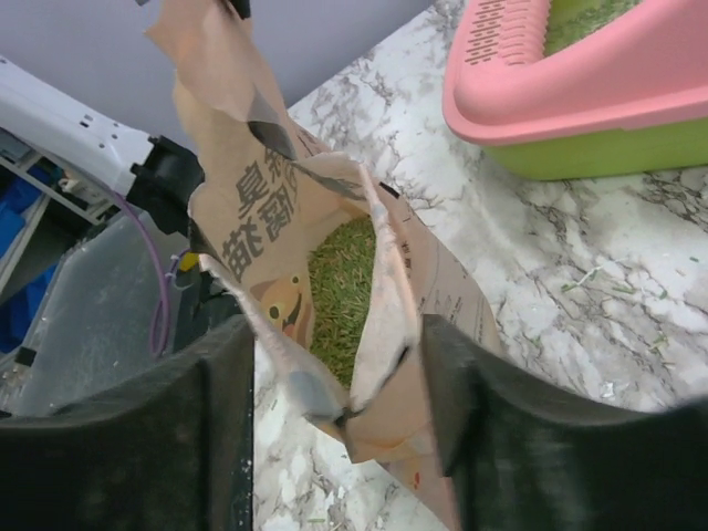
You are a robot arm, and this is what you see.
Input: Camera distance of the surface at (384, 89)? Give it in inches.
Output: 23.1 inches.
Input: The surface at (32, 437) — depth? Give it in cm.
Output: Depth: 4.4 centimetres.
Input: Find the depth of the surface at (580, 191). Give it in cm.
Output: About 33.6 centimetres from the camera.
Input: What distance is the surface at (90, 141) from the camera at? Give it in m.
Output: About 0.452 metres.
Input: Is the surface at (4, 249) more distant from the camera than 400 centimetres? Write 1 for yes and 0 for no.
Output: 0
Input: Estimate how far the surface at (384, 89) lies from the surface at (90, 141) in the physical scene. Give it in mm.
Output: Looks like 362 millimetres.
